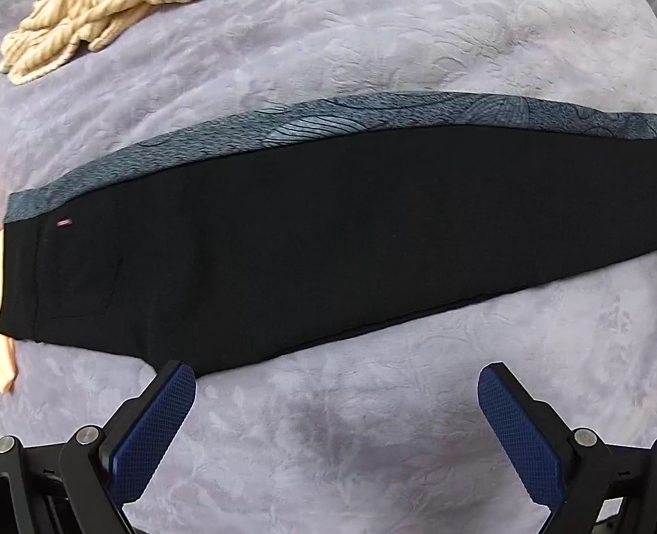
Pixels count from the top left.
the blanket @ [387, 468] depth - 23 cm.
the black pants @ [277, 231] camera depth - 26 cm.
camera depth of the spot at [608, 297] - 23 cm.
the spot at [504, 499] z-depth - 21 cm.
dist the blanket @ [387, 468] to the black pants @ [277, 231] - 20 cm.
